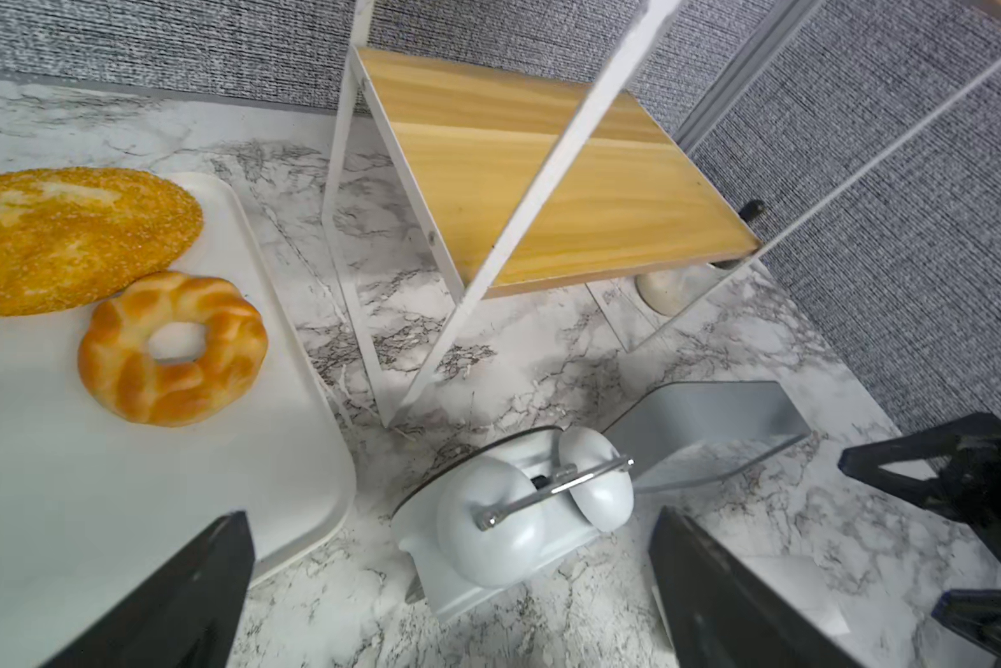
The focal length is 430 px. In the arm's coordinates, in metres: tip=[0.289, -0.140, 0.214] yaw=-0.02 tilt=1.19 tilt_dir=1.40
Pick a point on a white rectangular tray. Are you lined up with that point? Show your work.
White rectangular tray: at (13, 504)
Where the gripper would land, going straight down: (317, 615)
Offset right in the picture ~ -0.161 m
Offset up in the picture ~ 0.038 m
Picture right, in the arm's axes = (cos(yaw), sin(yaw)) = (cos(-0.02), sin(-0.02)) = (1.000, -0.020)
Picture up, in the arm's axes = (-sin(yaw), cos(yaw)) = (0.020, 1.000)
Move = offset right * picture right + offset up * picture up = -0.161 * (1.000, -0.020) + 0.038 * (0.020, 1.000) = (-0.160, 0.041) m
Target = tip + move = (0.289, -0.140) + (-0.160, 0.041) = (0.129, -0.099) m
Length of the move = sqrt((-0.160)**2 + 0.041**2) = 0.165 m
Lined up (within 0.02 m)? 0.165 >= 0.02, so no
